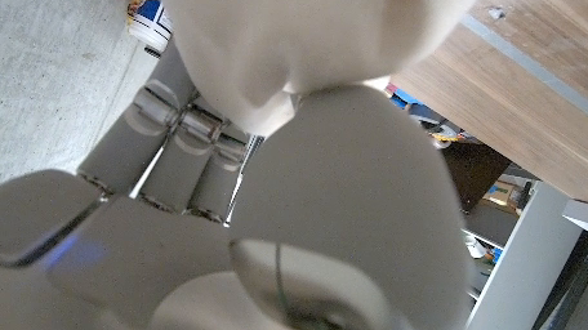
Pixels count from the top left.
Operator: Which of pixel 552,54 and pixel 500,84 is at the greater distance from the camera?
Robot: pixel 500,84
Operator: Which has the larger distance to the camera, pixel 151,18 or pixel 512,303?
Robot: pixel 512,303
Operator: What's the distance from my viewpoint to pixel 533,106? (Unit: m)
Robot: roughly 0.481 meters
